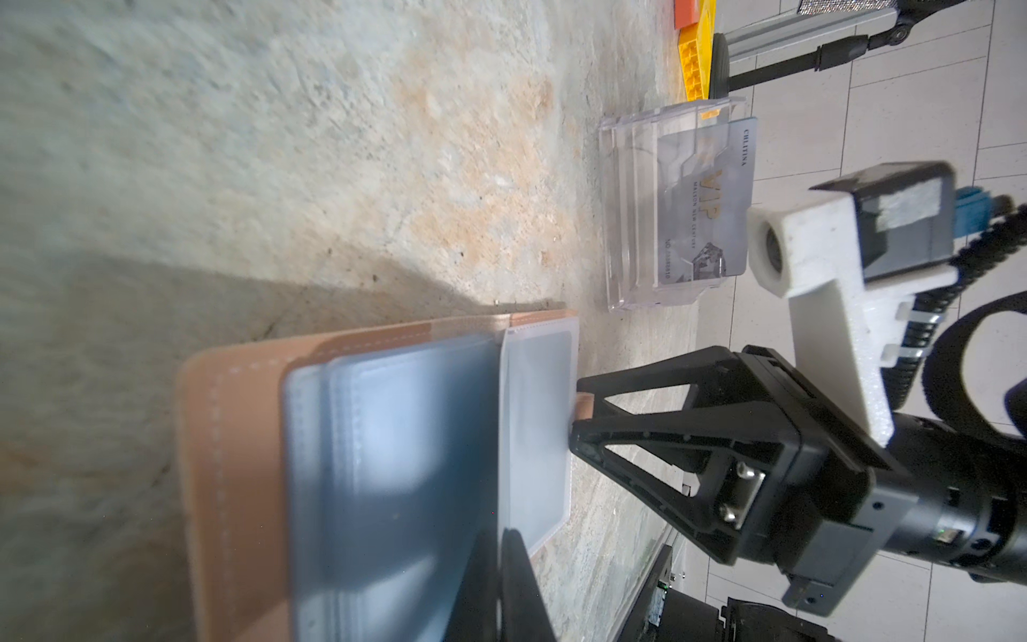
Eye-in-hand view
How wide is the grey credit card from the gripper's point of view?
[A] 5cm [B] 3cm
A
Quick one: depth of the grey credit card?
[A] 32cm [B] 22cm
B
